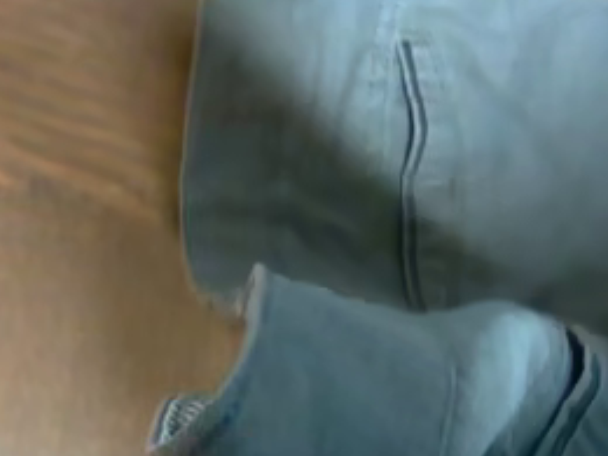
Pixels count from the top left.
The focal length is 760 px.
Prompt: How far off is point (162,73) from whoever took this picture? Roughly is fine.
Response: 0.35 meters.

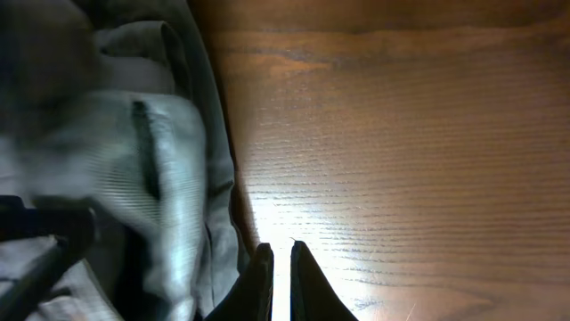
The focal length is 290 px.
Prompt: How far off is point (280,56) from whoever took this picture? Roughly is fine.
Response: 0.20 meters.

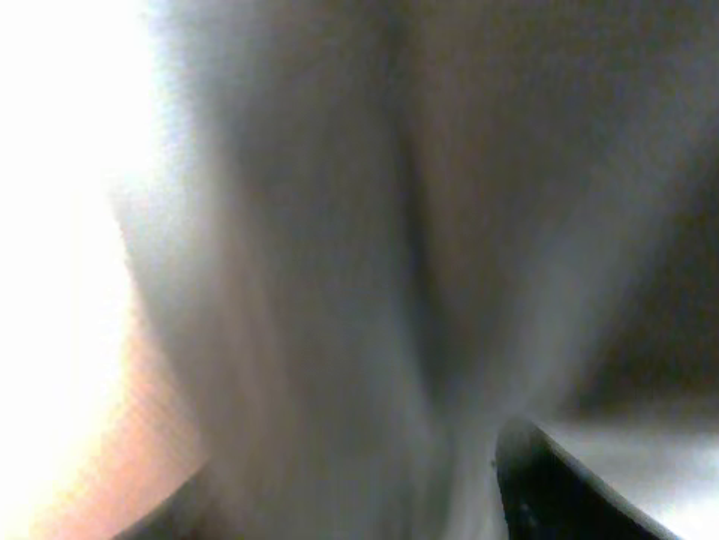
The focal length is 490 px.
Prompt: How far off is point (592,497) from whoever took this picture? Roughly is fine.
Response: 0.06 meters.

